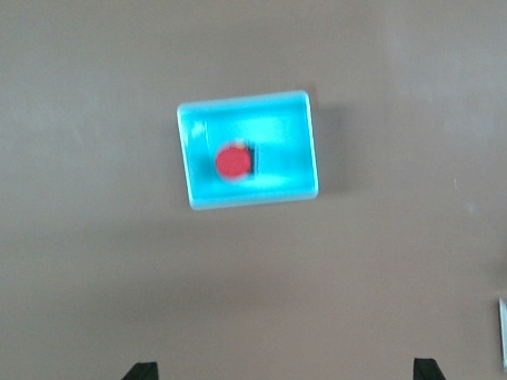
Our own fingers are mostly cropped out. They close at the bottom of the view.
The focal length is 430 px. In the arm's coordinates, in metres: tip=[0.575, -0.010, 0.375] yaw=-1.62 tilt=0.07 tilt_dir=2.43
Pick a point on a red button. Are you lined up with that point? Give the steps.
Red button: pixel (235, 158)
Spot straight below the gripper: (321, 212)
Gap right in the image: about -0.090 m
Gap up in the image: about 0.073 m
Image right, in the arm's axes = (cos(yaw), sin(yaw)) = (cos(-1.62), sin(-1.62)) = (-0.049, -0.999)
Image up, in the arm's axes = (-sin(yaw), cos(yaw)) = (0.999, -0.049)
Move = gap right * image right + gap up * image up = -0.090 * (-0.049, -0.999) + 0.073 * (0.999, -0.049) = (0.077, 0.086) m
New position = tip + move = (0.575, -0.010) + (0.077, 0.086) = (0.652, 0.076) m
Distance to move = sqrt(0.077^2 + 0.086^2) = 0.115 m
Lined up (within 0.02 m)? 0.115 >= 0.02, so no
